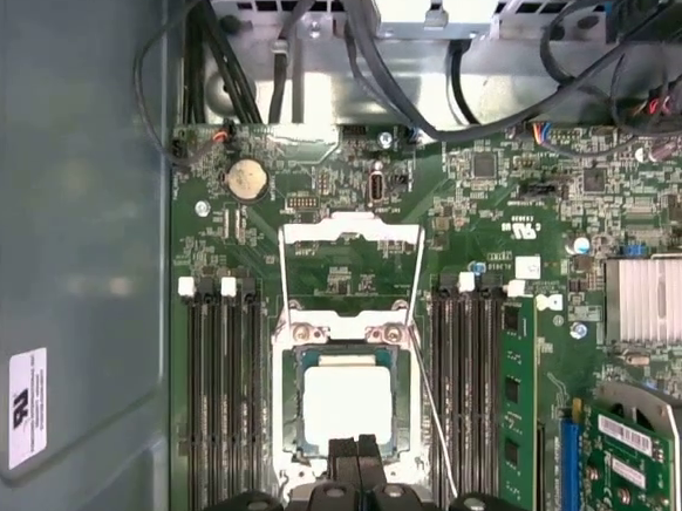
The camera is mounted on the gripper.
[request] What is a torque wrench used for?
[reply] Tightening bolts to a set torque
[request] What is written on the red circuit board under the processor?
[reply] The circuit board is green, not red.
[request] The point at (587, 449) is how far from the point at (349, 226) in centimetres? Leave out the unit.
[reply] 15.7
[request] The point at (587, 449): less than 10 cm from camera? Return a boolean.
[reply] False
[request] Roughly how much farther back than the point at (668, 430) is the point at (349, 226) in centimetres? Leave out the unit.
[reply] 6.5
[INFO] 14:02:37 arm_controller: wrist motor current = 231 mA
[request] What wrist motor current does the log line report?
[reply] The log reports a wrist motor current of 231 mA.
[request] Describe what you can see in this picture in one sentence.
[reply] A black gripper reaches over a green computer motherboard with a processor in an open socket, rows of memory slots on both sides, and cables running across the top.
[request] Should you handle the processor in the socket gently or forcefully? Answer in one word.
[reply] Gently
